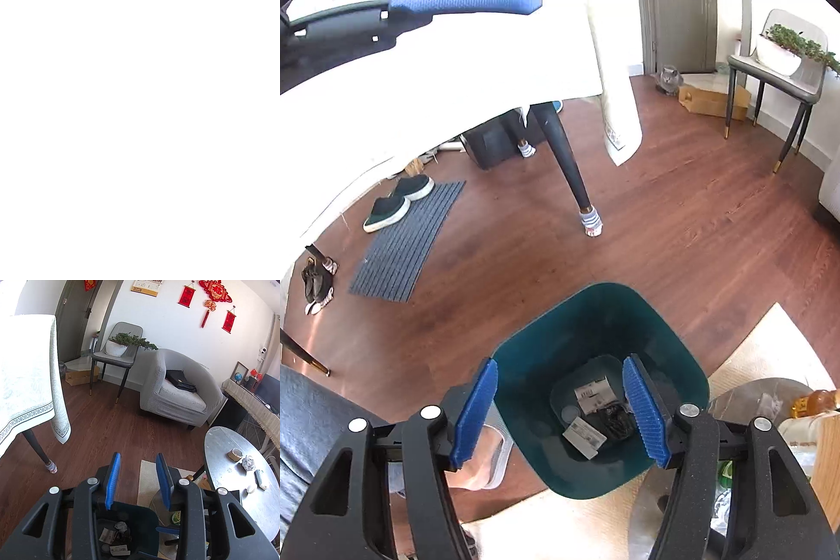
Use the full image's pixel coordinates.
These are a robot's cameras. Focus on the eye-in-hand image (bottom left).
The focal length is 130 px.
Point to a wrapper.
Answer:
(260,479)

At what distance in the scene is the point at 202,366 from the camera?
1.344 meters

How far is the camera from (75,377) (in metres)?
1.470

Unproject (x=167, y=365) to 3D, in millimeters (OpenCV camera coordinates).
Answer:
(310, -603, 1361)

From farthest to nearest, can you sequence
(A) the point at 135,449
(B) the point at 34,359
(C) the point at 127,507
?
(A) the point at 135,449 > (C) the point at 127,507 > (B) the point at 34,359

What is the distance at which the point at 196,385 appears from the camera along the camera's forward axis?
132.6 centimetres

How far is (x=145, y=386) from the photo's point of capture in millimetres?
1164

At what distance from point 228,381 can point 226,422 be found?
561 mm

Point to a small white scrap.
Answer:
(251, 489)

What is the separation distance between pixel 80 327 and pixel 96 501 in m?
2.723

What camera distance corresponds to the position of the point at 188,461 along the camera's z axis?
99.7 cm

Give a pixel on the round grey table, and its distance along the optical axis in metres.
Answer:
(221, 443), 0.354 metres

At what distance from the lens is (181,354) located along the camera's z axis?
1.376 m

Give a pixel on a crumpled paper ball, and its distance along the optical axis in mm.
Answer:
(248, 463), 273 mm

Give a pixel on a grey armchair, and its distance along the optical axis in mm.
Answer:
(178, 392), 1098 mm

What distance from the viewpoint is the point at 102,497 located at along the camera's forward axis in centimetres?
6.5

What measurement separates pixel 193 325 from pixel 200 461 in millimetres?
1502

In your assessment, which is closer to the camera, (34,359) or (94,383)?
(34,359)

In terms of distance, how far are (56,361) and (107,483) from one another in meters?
0.358

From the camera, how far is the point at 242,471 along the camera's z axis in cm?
27.6

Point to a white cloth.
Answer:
[6,383]

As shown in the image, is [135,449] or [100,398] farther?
[100,398]

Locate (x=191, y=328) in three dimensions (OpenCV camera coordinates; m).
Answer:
(0.611, -1.088, 1.216)
